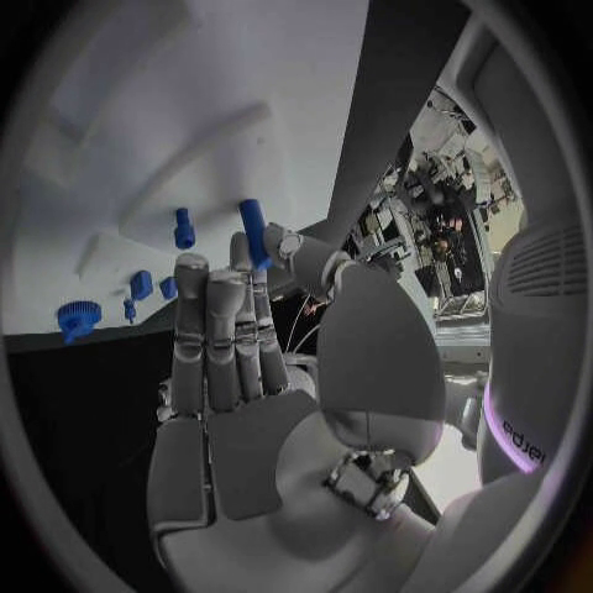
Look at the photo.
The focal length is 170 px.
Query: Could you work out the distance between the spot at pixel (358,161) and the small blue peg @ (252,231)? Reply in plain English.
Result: I get 113 mm.
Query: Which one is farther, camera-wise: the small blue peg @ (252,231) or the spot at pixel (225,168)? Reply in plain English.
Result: That's the small blue peg @ (252,231).
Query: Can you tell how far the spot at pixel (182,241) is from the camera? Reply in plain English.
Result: Approximately 87 mm.
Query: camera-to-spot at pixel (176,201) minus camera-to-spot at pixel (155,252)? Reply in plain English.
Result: My estimate is -31 mm.
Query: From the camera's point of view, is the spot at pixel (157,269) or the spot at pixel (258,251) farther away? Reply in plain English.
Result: My answer is the spot at pixel (157,269).
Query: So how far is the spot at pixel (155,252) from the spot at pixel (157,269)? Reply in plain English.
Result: About 28 mm, straight-line.
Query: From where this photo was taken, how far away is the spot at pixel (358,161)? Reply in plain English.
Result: Around 130 mm.
